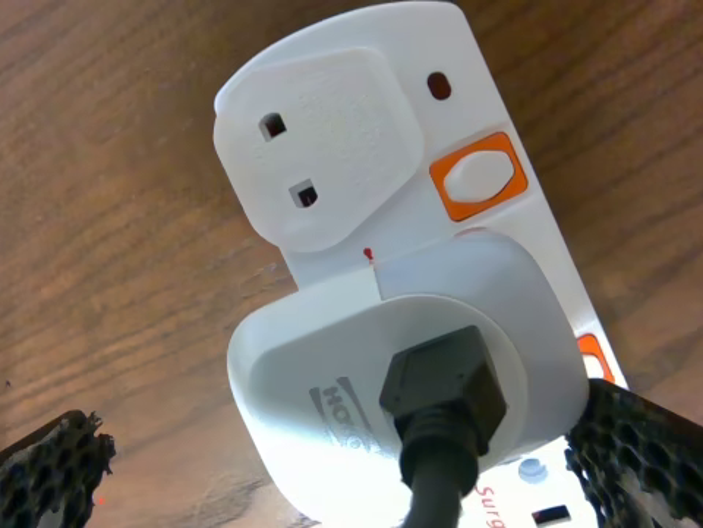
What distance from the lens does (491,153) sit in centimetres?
11.6

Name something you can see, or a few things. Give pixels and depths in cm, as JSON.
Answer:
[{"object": "white adapter", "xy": [344, 360], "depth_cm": 9.1}]

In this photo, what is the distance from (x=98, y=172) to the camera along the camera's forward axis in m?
0.154

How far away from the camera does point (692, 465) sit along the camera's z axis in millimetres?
69

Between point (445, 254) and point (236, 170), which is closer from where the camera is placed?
point (445, 254)

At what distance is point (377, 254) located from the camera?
0.392 feet

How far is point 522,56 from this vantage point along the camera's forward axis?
0.132 meters

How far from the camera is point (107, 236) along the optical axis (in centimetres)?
15.7

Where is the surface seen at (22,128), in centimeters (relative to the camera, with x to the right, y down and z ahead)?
(-11.4, -4.7, 15.5)

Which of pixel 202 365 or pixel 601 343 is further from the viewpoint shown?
pixel 202 365

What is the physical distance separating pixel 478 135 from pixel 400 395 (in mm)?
73

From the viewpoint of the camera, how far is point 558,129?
0.437 ft

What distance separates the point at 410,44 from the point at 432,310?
2.59 inches

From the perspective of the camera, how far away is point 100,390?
0.545 feet

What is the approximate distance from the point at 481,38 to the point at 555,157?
39 millimetres

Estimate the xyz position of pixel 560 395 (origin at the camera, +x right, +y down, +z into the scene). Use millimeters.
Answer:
(38, 24, 89)

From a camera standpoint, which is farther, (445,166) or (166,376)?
(166,376)

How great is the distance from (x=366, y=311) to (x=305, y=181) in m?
0.043
